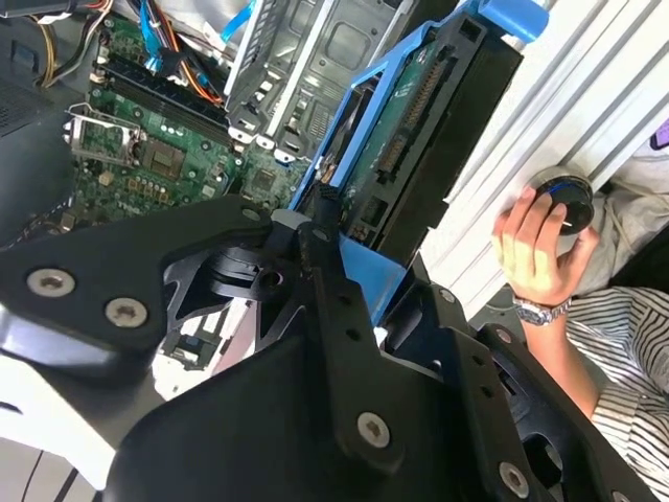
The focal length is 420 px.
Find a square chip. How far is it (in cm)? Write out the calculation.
Position in the image: (163, 159)
Edges: (144, 152), (181, 167)
Size in pixels = sqrt((181 - 144)^2 + (167 - 152)^2) = 40 px
Physical size: about 4.2 cm
Distance = focal length * physical size / size in pixels = 420 * 4.2 / 40 = 44.1 cm
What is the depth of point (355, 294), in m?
0.09
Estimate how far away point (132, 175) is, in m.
0.47
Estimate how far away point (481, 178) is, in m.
0.47
